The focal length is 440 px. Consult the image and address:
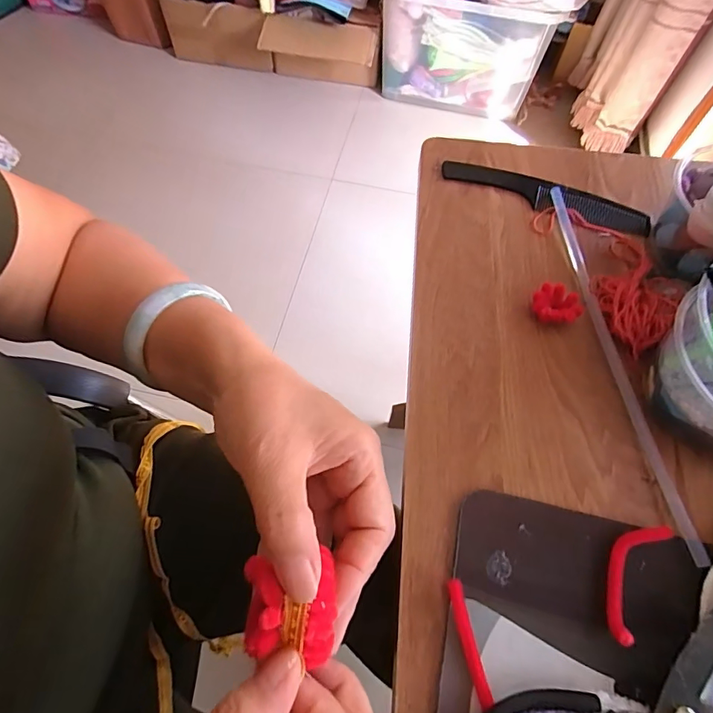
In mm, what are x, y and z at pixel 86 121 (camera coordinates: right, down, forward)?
(-991, -862, 1630)

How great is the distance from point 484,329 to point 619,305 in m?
0.095

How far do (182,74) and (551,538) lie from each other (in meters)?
1.935

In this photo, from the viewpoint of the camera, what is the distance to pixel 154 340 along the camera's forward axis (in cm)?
25.0

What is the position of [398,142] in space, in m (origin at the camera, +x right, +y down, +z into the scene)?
(0.154, -0.787, 1.634)

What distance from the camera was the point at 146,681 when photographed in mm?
363

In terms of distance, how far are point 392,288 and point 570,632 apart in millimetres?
1255

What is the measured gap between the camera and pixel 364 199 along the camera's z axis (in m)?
1.370

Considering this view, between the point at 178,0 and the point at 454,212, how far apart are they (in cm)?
157.1

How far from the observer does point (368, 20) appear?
1.369 metres

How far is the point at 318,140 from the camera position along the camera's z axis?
5.796 feet

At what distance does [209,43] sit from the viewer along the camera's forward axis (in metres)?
1.500

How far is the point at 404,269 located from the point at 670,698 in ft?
4.222

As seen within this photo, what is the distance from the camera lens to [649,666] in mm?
229

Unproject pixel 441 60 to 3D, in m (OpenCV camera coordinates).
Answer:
(0.259, -0.905, 1.356)

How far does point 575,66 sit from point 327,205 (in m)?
0.915

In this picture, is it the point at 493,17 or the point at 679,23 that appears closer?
the point at 679,23

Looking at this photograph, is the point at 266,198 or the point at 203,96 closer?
the point at 266,198

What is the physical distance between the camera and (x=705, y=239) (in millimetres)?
302

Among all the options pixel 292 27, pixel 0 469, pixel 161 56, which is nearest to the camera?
pixel 0 469

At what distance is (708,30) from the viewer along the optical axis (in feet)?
3.400

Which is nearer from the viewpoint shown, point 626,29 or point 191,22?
point 626,29

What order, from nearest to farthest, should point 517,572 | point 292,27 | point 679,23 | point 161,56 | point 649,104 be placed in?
point 517,572, point 679,23, point 649,104, point 292,27, point 161,56
